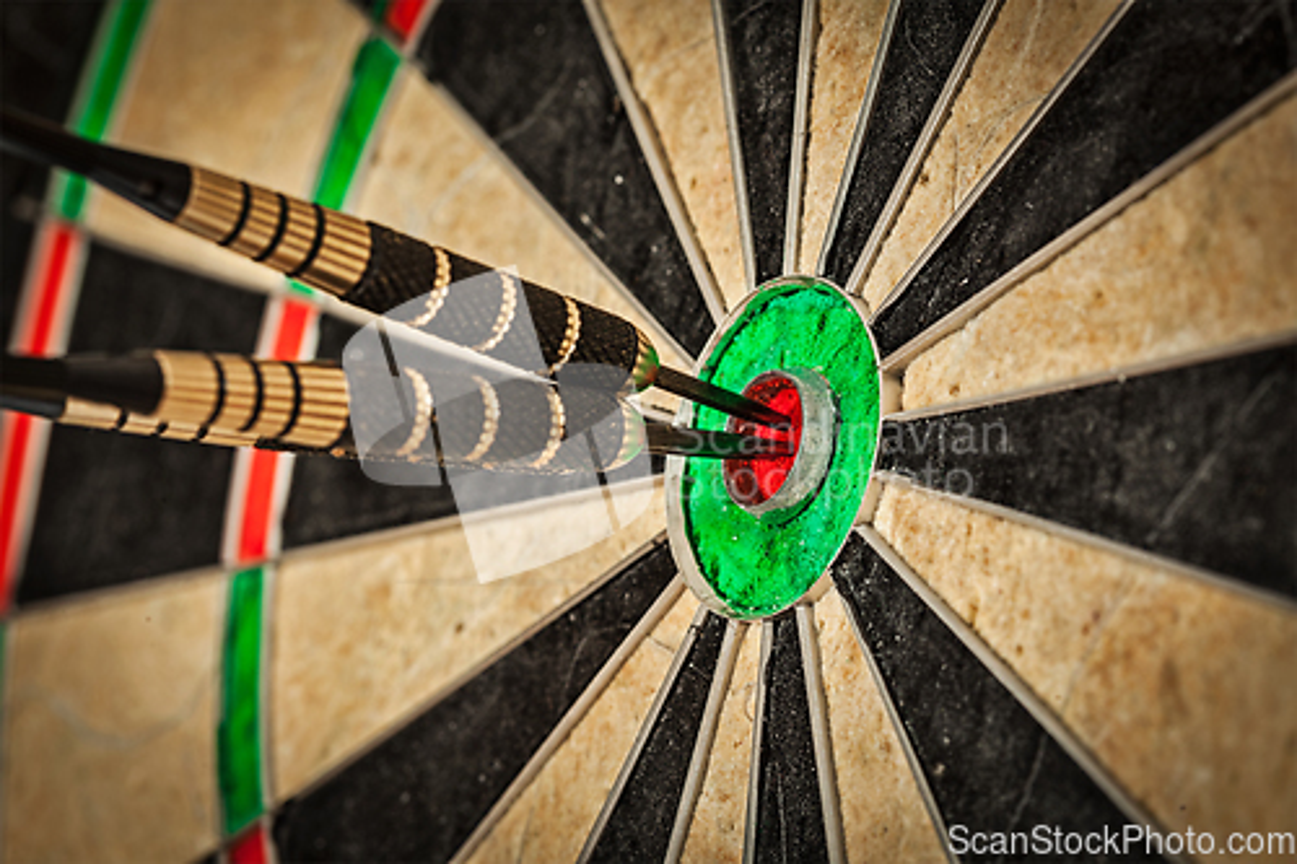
The actual length of the green board segment at pixel (831,515) is close to 3.2 cm.
Of the cream board segment at pixel (400,634) and the green board segment at pixel (831,515), the one with the larger depth is the cream board segment.
The black board segment at pixel (468,740) is at a depth of 13.6 cm.
